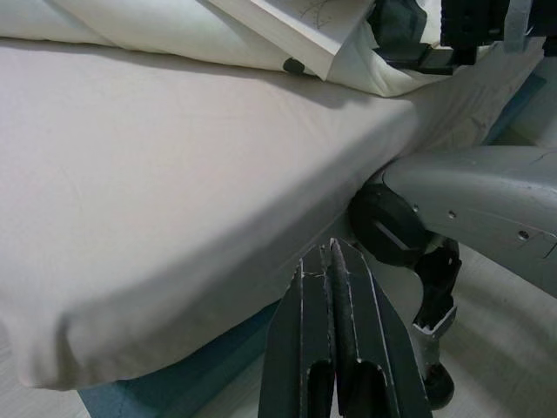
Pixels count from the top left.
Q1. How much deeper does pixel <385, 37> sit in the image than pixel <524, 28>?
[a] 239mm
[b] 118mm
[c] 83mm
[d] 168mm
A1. [c]

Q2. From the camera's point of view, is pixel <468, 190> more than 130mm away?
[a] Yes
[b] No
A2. [a]

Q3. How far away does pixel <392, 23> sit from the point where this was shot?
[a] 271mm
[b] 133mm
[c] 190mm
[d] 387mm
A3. [a]

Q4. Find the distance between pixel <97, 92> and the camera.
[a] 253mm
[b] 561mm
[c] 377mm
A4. [a]

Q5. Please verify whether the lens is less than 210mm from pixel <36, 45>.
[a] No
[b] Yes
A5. [a]

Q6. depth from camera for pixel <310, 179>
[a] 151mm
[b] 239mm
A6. [b]

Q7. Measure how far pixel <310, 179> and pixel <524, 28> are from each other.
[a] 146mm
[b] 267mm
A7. [a]

